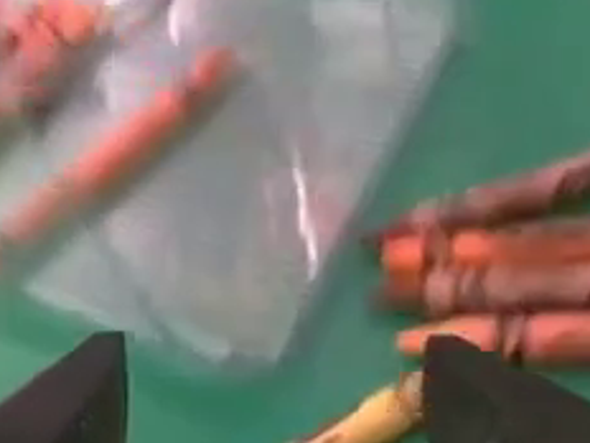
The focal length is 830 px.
1. Tell me: the spot at [431, 70] or the spot at [194, 400], which is nearer the camera?
The spot at [194, 400].
2. Give me the range from the camera to the spot at [428, 36]. I need it in cm. No need to be exact.
About 23 cm.
3. Camera distance of the spot at [494, 232], in cm? No need to be exact.
About 18 cm.
4. Depth-wise, the spot at [1, 378] or the spot at [136, 64]: which comes first?
The spot at [1, 378].
5. Give me the depth of the spot at [212, 294]. I need it in cm. No need to be exact.
About 19 cm.
6. Compute the norm of the vector from the spot at [431, 70] to the spot at [1, 378]. I need it in cm. No need to be exact.
About 13 cm.
